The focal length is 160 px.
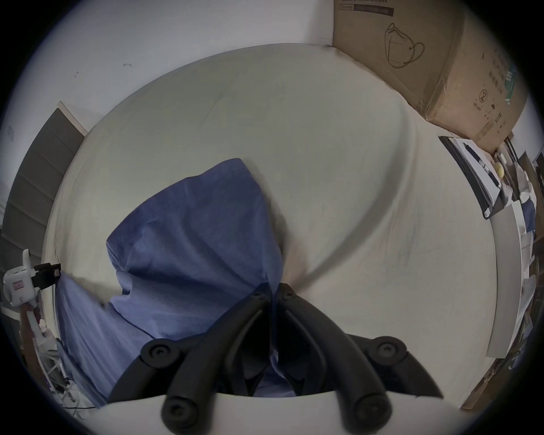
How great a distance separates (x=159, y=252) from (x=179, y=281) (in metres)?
0.038

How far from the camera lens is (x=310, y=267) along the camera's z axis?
0.354 feet

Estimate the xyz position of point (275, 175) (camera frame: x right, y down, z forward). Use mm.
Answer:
(3, -37, 138)

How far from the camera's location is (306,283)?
104mm

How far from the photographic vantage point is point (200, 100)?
8.40 inches

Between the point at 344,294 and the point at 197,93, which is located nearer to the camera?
the point at 344,294

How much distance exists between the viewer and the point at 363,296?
9.6 centimetres

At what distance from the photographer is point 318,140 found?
0.151 metres

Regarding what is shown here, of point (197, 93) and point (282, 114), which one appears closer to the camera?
point (282, 114)

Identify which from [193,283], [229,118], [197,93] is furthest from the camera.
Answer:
[197,93]

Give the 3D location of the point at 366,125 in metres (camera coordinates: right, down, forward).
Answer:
(0.118, -0.115, 0.158)

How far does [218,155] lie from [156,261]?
0.433 feet

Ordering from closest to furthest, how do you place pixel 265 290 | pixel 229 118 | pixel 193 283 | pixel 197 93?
1. pixel 265 290
2. pixel 193 283
3. pixel 229 118
4. pixel 197 93

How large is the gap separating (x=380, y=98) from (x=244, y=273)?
33.7 centimetres

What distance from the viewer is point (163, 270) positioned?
14.1 centimetres

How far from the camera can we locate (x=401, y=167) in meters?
0.132

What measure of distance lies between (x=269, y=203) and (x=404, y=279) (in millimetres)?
131

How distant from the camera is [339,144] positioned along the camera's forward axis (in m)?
0.147

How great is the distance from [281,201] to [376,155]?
0.116m

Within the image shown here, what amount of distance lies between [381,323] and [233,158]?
0.641ft

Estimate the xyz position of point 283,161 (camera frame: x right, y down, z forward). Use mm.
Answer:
(11, -52, 143)

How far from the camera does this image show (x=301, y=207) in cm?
12.5

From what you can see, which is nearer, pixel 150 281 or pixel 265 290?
pixel 265 290
